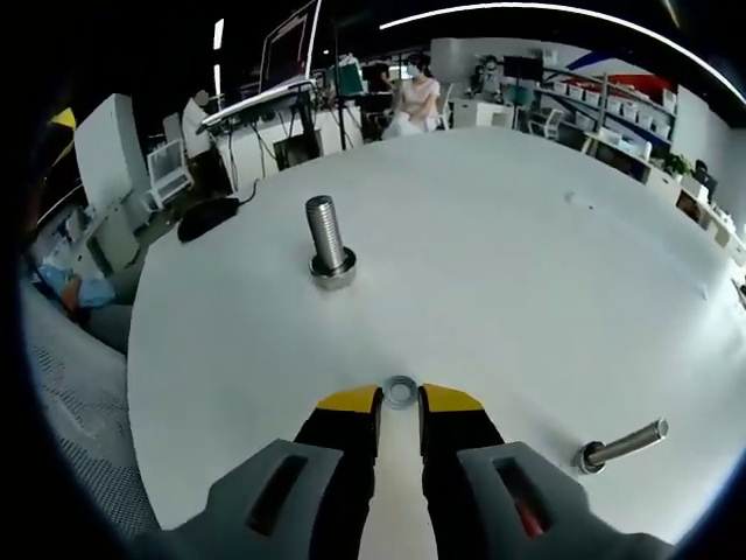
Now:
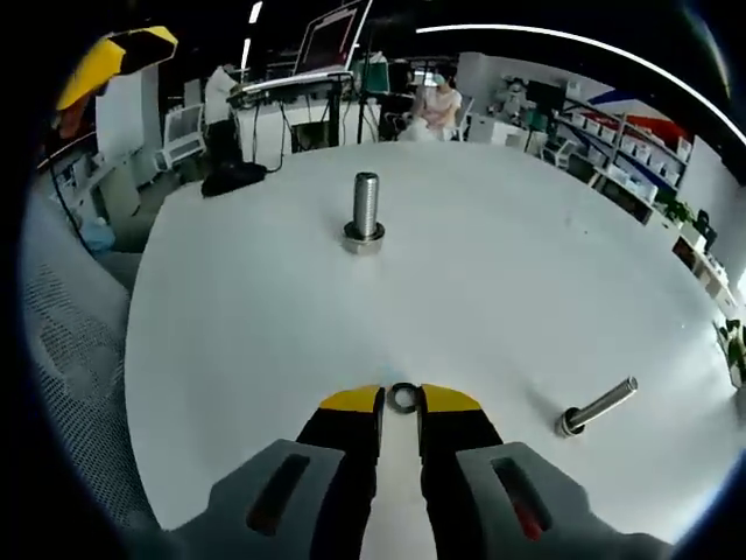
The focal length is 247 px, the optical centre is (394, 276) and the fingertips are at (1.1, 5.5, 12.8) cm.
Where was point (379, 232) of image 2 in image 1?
[350, 259]
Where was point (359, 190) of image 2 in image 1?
[314, 219]
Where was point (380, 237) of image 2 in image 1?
[352, 264]
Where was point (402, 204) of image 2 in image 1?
[382, 213]
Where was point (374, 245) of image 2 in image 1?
[347, 276]
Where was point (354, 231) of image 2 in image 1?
[320, 266]
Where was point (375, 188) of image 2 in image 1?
[332, 213]
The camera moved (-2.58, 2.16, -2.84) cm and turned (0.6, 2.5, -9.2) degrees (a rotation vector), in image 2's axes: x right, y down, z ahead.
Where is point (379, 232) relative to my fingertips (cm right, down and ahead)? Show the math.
Same point in image 1: (350, 259)
Lens distortion: small
Without the rotation = (350, 259) rotated by (-0.6, -2.5, 9.2) degrees = (342, 254)
Disparity in x = 342 − 379 = -37 px
Pixels from centre = 342 − 394 = -52 px
Depth = (focal length × move right − pixels from centre × move ahead) ÷ disparity = (247 × (-2.58) − (-52) × (-2.84)) ÷ (-37) = (-637.26 − 147.68) ÷ (-37) = -784.94 ÷ (-37) = 21.2 cm
Right of the camera = (x − centre x) × depth ÷ focal length = (379 − 394) × 21.2 ÷ 247 = -1.3 cm
Down from the camera = (y − centre y) × depth ÷ focal length = (232 − 276) × 21.2 ÷ 247 = -3.8 cm
Offset = (right, down, depth) − fingertips = (-1.3, -3.8, 21.2) − (1.1, 5.5, 12.8) = (-2.4, -9.3, 8.4) cm
Would closing now pinch that exact spot? no
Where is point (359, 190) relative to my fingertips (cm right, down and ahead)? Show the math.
Same point in image 1: (314, 219)
Lens distortion: small
Without the rotation = (314, 219) rotated by (-0.6, -2.5, 9.2) degrees = (312, 208)
Disparity in x = 312 − 359 = -47 px
Pixels from centre = 312 − 394 = -82 px
Depth = (focal length × move right − pixels from centre × move ahead) ÷ disparity = (247 × (-2.58) − (-82) × (-2.84)) ÷ (-47) = (-637.26 − 232.88) ÷ (-47) = -870.14 ÷ (-47) = 18.5 cm
Right of the camera ≈ -2.7 cm
Down from the camera ≈ -6.7 cm
Offset = (right, down, depth) − fingertips = (-2.7, -6.7, 18.5) − (1.1, 5.5, 12.8) = (-3.8, -12.2, 5.7) cm
Would closing now pinch that exact spot? no
